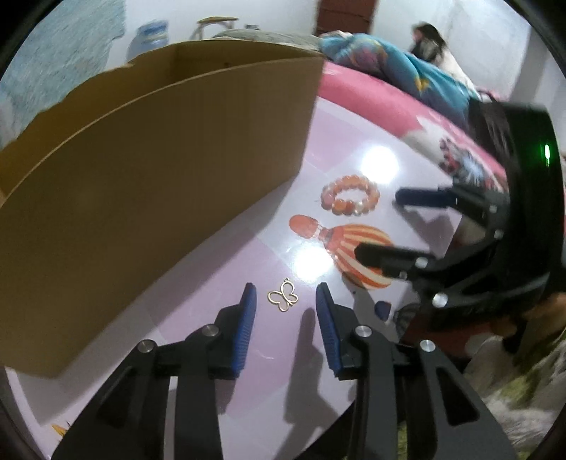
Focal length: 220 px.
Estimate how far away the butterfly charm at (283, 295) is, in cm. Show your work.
Actual size ≈ 1.4 cm
Endpoints: (278, 289), (293, 306)
Apparent size = √((293 − 278)² + (306 − 289)²) = 23 px
Distance from the camera = focal length × actual size ÷ apparent size = 220 × 1.4 ÷ 23 = 13.4 cm
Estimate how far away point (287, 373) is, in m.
0.109
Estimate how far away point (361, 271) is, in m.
0.151
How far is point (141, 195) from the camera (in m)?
0.080
